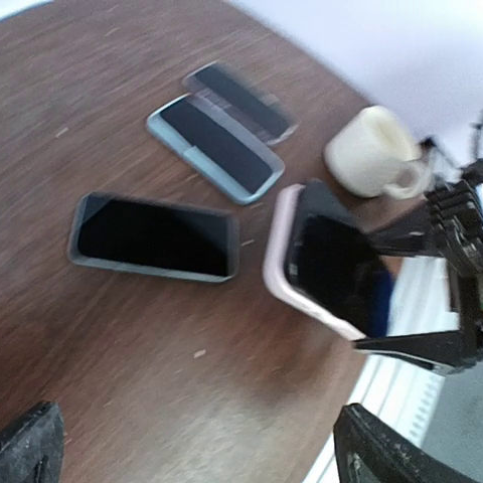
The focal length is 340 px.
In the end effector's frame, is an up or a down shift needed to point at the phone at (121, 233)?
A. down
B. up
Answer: A.
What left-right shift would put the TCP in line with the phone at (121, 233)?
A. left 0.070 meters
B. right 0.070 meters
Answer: A.
